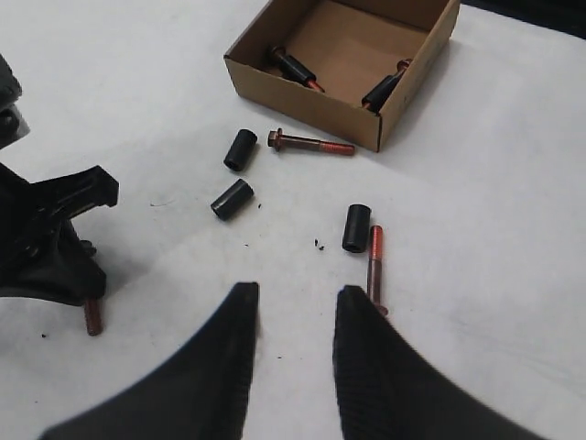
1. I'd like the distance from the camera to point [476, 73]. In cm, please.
40.2 cm
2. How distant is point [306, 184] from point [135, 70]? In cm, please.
22.8 cm
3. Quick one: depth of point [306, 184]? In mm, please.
372 mm
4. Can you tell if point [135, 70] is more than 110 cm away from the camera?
no
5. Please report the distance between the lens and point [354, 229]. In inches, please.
13.1 in
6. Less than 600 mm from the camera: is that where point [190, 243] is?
yes
